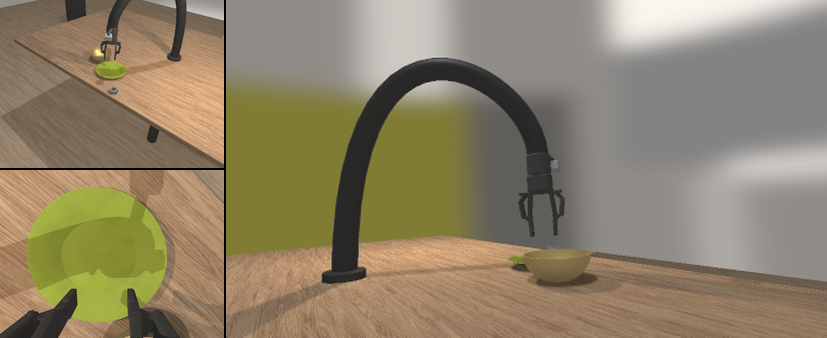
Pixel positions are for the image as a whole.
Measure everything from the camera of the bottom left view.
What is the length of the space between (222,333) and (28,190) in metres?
0.348

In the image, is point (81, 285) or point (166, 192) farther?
point (81, 285)

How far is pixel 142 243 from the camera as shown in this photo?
22.3 cm

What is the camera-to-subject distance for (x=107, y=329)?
0.860ft

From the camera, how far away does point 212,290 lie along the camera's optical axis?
0.244m

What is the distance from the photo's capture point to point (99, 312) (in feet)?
0.788

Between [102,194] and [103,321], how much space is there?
16.8 centimetres

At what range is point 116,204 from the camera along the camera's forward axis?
208 millimetres

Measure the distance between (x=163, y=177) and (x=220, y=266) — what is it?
149mm

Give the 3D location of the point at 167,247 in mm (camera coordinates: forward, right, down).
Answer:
(232, 76, -9)

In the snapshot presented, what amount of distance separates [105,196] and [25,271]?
0.491 ft

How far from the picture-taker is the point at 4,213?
22.8 centimetres

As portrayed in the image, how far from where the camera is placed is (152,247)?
0.719 feet

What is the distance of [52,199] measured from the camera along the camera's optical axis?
0.729 feet

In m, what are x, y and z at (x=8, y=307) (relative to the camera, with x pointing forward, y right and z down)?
(0.257, -0.150, 0.078)
